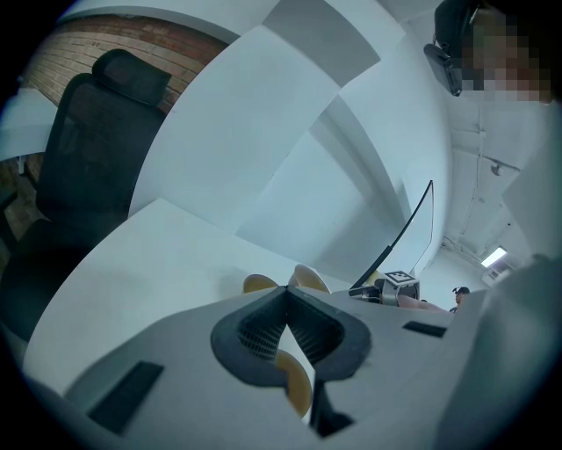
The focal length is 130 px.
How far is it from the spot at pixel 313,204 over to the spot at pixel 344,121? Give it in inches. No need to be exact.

19 inches

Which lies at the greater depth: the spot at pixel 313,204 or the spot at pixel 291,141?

the spot at pixel 313,204

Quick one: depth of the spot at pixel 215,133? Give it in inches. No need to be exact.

13 inches

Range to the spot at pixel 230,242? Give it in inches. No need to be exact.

17 inches

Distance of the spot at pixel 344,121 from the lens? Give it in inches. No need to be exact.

21 inches

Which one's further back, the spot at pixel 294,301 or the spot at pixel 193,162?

the spot at pixel 193,162

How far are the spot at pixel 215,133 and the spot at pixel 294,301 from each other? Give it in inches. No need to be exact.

18 inches

